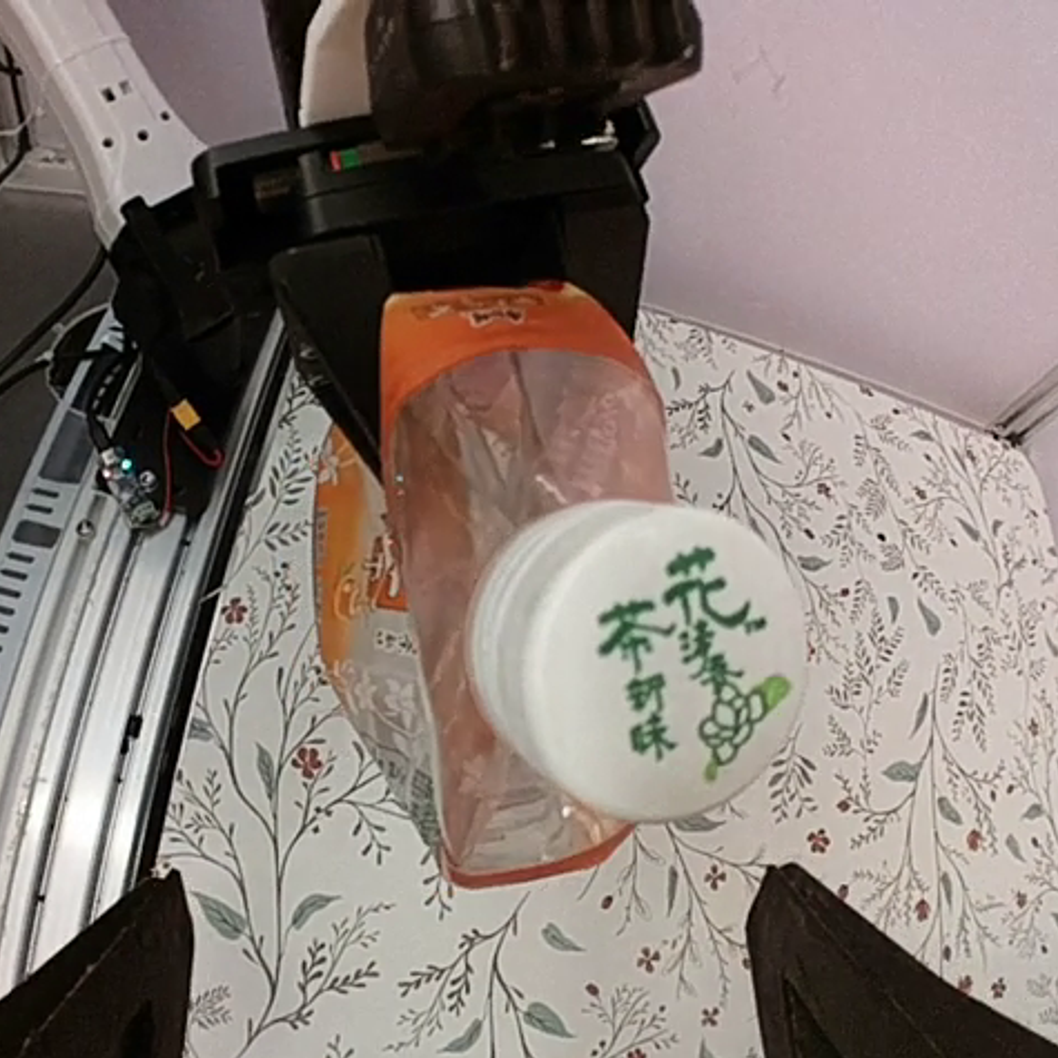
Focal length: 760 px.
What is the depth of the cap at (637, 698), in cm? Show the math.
True size ≈ 2.8 cm
Edges: (637, 500), (637, 823)
Size in the image = 823 − 500 = 323 px
Depth = focal length × true size / size in the image = 760 × 2.8 / 323 = 6.6 cm
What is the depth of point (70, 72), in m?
0.288
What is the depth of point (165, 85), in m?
0.494
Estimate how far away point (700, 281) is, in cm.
60.9
